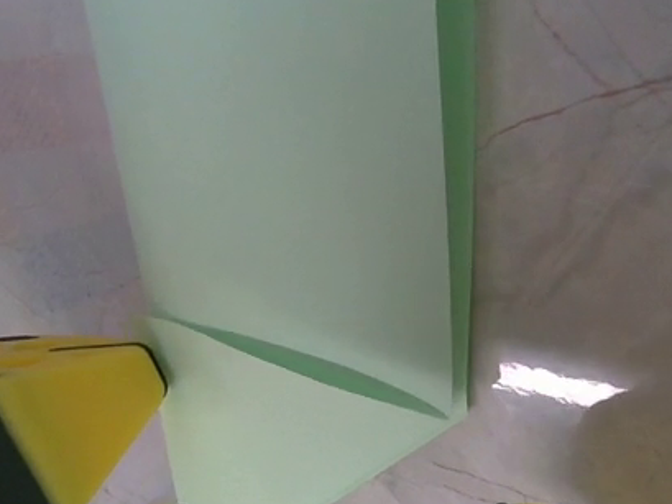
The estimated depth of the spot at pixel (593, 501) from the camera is nine centimetres.
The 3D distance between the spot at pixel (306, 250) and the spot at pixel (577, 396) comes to five centimetres.
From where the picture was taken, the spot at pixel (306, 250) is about twelve centimetres away.
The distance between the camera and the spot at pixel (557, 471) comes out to ten centimetres.
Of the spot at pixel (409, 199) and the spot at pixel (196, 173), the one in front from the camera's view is the spot at pixel (409, 199).
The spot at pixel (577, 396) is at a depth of nine centimetres.
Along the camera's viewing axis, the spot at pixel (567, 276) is nine centimetres out.
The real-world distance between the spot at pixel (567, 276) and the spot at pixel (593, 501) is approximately four centimetres.
